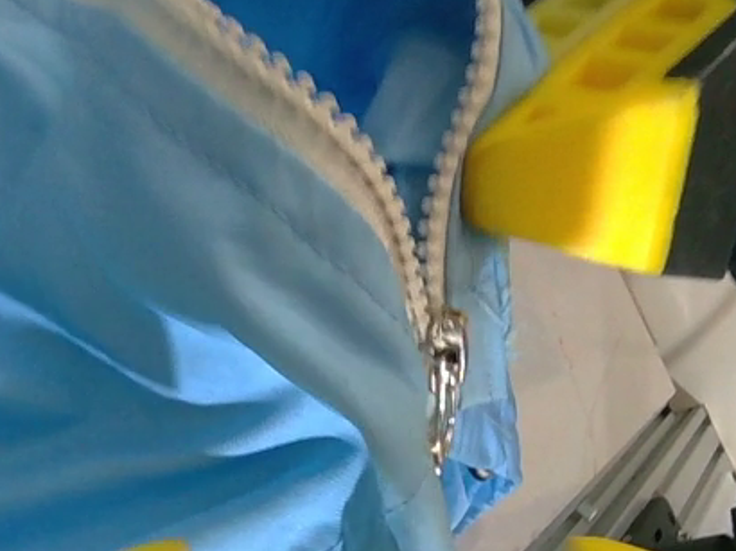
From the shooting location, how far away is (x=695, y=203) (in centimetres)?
12.7

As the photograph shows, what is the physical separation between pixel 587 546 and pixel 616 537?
414 mm

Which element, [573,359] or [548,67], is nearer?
[548,67]

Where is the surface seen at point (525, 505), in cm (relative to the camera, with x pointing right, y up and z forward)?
(8.8, -12.8, 38.8)

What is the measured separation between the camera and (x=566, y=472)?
0.44 meters

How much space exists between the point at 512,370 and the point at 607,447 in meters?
0.12

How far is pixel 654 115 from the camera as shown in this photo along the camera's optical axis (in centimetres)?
11.1

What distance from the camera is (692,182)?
12.3cm

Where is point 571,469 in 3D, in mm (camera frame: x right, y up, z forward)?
(130, -124, 445)

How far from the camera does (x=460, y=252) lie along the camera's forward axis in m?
0.12

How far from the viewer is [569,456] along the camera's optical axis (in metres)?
0.45

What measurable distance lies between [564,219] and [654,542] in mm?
435

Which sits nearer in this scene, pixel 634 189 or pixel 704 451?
pixel 634 189

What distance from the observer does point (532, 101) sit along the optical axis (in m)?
0.12

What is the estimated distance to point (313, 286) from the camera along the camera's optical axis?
0.11 m

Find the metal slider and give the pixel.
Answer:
[444,377]

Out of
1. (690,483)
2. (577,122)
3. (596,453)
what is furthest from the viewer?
(690,483)

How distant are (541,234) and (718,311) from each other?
63.4 centimetres
